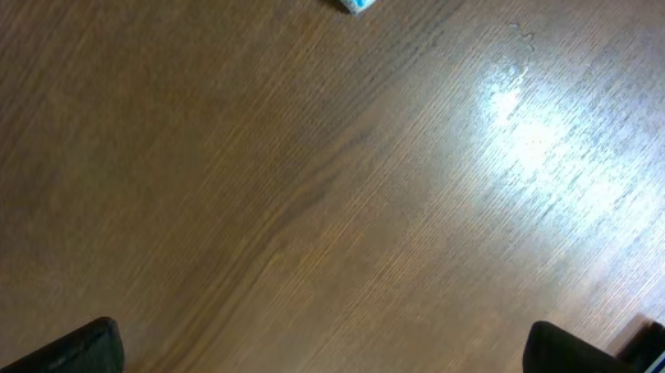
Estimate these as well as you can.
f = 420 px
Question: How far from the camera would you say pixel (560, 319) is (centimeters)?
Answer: about 35.1 centimeters

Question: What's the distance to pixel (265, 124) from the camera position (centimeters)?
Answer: about 26.6 centimeters

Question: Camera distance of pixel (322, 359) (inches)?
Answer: about 12.5 inches

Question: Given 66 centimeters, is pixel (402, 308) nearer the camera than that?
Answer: yep

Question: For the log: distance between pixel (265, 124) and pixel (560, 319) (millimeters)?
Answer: about 292 millimeters

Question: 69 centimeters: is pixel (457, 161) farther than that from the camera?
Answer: nope

